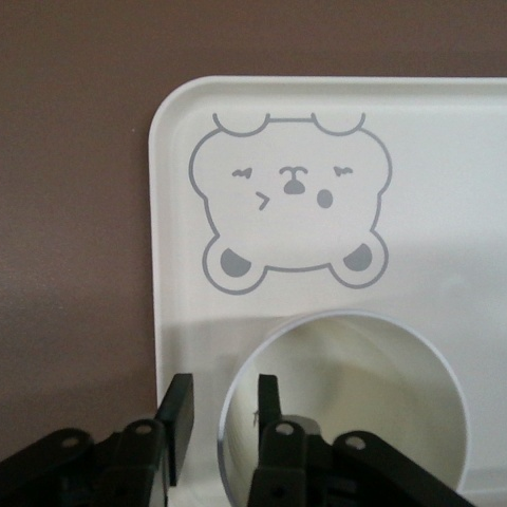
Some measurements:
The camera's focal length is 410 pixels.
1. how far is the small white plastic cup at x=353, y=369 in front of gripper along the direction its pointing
That'd be 31 millimetres.
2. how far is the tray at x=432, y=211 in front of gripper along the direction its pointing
That'd be 57 millimetres.
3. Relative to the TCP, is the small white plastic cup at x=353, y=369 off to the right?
yes
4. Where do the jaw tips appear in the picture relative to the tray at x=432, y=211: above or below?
In the picture, the jaw tips are below the tray at x=432, y=211.
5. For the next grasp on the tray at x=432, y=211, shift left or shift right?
Right for the tray at x=432, y=211.
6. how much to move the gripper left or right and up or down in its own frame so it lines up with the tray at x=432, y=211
Go 106 millimetres to the right and 82 millimetres up.
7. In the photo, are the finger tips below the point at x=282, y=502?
No.
